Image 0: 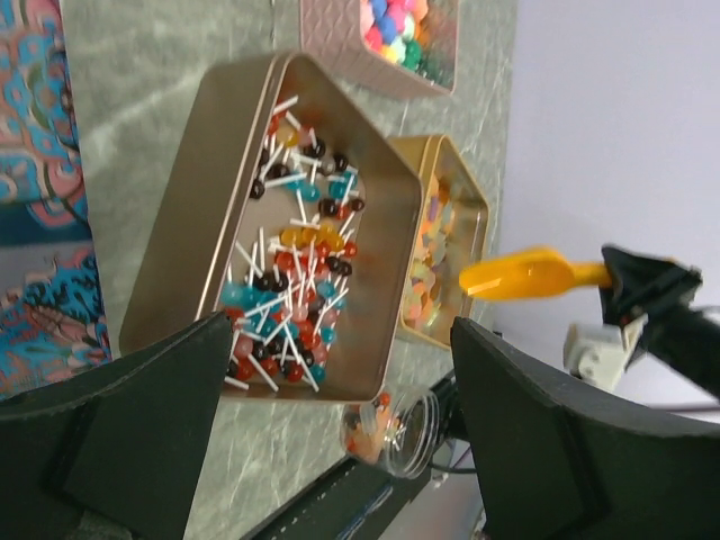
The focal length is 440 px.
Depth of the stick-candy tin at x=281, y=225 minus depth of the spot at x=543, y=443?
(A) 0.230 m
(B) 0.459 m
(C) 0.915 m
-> (A) 0.230 m
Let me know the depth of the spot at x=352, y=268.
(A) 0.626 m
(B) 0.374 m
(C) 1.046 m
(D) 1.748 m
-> (B) 0.374 m
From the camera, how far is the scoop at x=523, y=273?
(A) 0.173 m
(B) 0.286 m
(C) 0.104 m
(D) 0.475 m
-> (D) 0.475 m
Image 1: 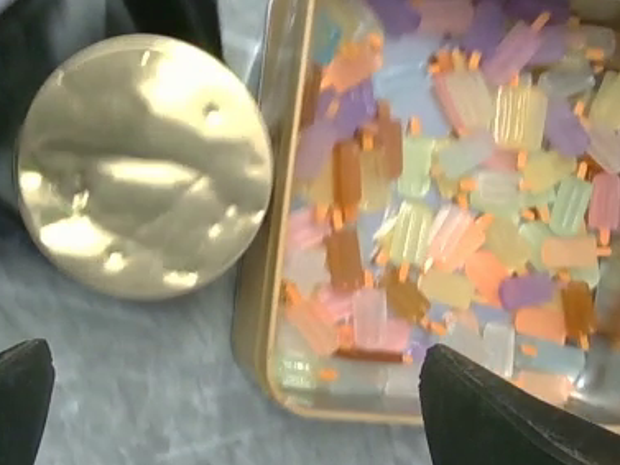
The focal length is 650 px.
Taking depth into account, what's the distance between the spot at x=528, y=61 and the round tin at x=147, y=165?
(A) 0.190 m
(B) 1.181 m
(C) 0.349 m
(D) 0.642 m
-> (A) 0.190 m
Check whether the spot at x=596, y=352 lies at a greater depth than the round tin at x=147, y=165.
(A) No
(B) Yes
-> (B) Yes
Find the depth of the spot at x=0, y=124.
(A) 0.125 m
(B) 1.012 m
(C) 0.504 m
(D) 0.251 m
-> (D) 0.251 m
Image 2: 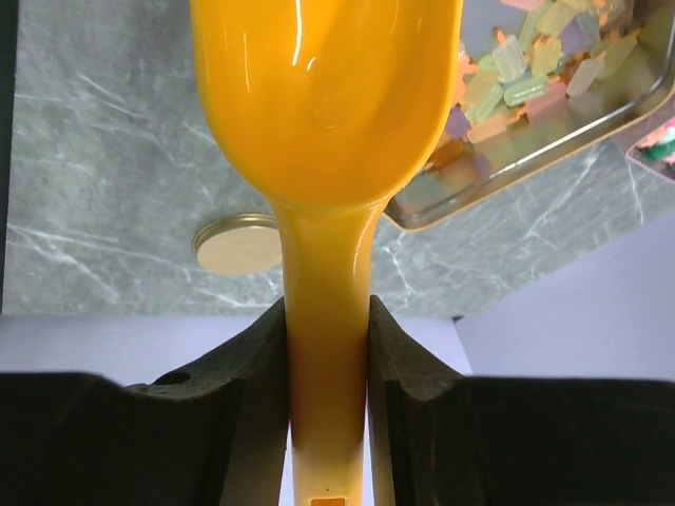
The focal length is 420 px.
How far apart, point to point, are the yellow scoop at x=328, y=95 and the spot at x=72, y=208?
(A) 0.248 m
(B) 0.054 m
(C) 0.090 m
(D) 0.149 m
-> (A) 0.248 m
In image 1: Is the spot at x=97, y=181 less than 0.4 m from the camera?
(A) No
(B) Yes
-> (B) Yes
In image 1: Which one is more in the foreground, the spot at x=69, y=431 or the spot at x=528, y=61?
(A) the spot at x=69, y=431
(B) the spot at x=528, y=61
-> (A) the spot at x=69, y=431
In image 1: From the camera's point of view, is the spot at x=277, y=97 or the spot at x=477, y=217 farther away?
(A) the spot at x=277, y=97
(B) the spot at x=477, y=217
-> (B) the spot at x=477, y=217
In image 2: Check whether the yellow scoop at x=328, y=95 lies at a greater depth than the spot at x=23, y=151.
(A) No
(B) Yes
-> (A) No
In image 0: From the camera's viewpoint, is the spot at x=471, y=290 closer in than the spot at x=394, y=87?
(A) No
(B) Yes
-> (A) No
